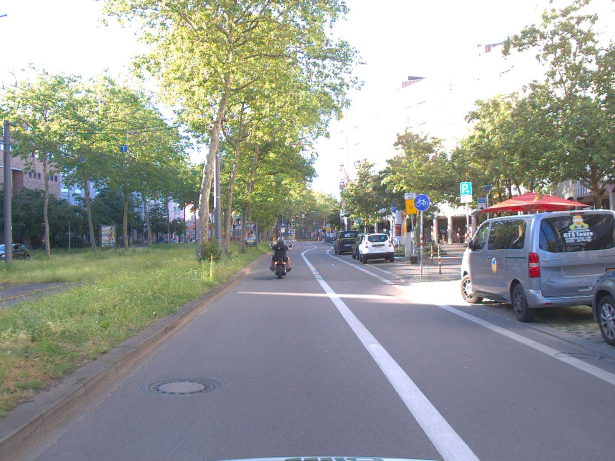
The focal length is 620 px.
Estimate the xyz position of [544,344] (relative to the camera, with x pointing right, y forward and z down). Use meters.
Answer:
(3.44, 9.06, 1.58)

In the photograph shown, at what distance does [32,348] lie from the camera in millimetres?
7200

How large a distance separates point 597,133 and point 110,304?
648 inches

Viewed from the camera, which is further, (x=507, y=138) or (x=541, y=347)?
(x=507, y=138)

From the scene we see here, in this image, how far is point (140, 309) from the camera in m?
11.2

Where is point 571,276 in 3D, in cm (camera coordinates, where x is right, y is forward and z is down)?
(452, 1070, 75)

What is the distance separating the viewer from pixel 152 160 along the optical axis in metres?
61.7

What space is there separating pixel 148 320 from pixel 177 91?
19.2m

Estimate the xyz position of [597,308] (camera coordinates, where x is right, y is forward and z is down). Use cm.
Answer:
(423, 909, 108)

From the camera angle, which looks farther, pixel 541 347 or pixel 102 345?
pixel 541 347

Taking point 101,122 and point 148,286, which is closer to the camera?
point 148,286

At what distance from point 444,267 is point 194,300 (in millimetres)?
17570

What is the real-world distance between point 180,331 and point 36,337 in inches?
117

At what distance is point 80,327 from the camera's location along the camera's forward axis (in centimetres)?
848

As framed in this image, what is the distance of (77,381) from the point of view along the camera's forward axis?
5909 mm

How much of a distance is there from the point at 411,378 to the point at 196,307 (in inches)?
270

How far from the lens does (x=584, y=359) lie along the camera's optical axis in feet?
26.0

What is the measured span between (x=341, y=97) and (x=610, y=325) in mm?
19103

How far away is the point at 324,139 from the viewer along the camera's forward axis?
5040 cm

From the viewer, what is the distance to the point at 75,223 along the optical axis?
254ft

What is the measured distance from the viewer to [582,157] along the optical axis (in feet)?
66.9

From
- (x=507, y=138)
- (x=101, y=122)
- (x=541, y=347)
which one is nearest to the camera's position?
(x=541, y=347)

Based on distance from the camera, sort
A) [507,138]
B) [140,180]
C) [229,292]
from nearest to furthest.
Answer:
[229,292], [507,138], [140,180]
